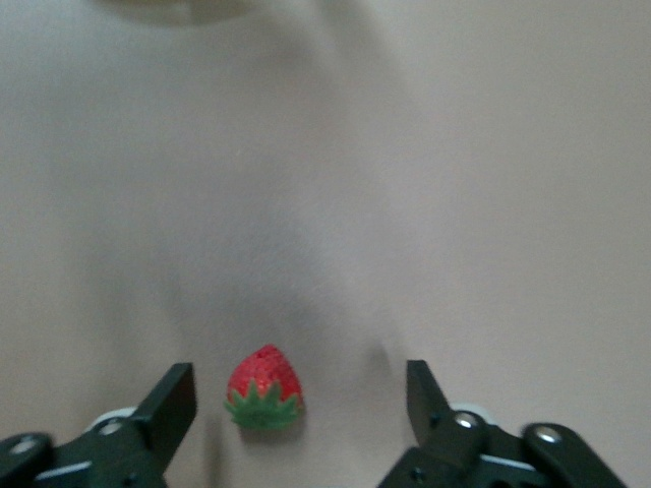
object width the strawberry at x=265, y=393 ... 3.0 cm
